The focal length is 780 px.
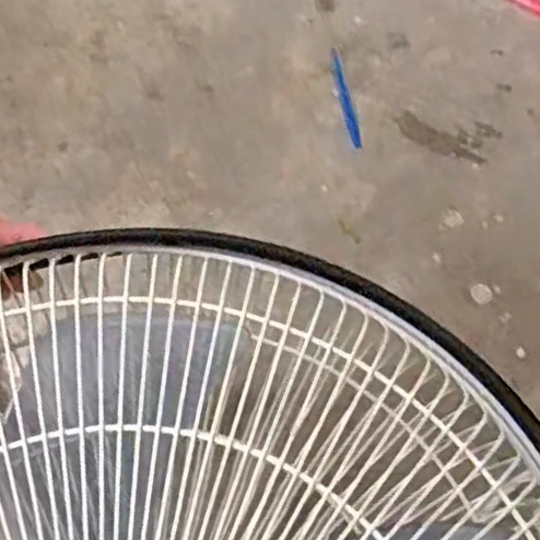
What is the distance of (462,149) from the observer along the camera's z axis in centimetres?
64.2

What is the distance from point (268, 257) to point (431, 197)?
0.995ft

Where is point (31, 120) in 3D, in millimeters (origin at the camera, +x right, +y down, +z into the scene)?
(-200, -125, 648)

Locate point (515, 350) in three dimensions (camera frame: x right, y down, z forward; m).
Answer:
(0.185, 0.060, 0.590)

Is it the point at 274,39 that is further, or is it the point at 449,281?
the point at 274,39

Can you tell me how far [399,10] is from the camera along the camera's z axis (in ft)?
2.25

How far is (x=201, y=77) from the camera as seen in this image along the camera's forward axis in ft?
2.17

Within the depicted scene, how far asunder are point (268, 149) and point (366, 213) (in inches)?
3.85

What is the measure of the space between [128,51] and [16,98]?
4.04 inches

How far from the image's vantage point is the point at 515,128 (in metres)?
0.65

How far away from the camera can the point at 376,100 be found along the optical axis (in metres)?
0.66

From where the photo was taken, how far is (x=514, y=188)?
0.63 meters

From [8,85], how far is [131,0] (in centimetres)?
13.3

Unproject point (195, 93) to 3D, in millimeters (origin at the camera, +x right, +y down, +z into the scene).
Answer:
(-64, -150, 656)

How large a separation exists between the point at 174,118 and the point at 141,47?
0.249 feet

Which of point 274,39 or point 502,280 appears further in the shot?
point 274,39

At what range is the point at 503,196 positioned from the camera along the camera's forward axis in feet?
2.06

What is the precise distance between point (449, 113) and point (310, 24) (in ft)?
0.47

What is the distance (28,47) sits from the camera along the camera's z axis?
2.196ft

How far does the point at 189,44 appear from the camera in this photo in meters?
0.67
